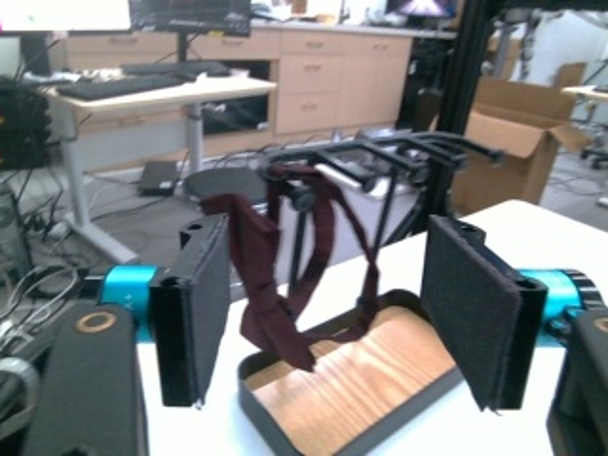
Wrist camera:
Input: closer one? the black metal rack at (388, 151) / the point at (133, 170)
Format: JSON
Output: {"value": "black metal rack at (388, 151)"}
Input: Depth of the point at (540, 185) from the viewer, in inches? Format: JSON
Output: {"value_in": 80.9}
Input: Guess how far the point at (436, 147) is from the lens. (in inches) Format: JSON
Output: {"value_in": 12.0}
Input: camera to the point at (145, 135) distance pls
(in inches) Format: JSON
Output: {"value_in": 70.4}
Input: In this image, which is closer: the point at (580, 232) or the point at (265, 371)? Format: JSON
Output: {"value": "point at (265, 371)"}
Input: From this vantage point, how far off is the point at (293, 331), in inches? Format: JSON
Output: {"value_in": 9.5}
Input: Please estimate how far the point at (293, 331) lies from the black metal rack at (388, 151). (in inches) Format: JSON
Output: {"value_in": 5.2}
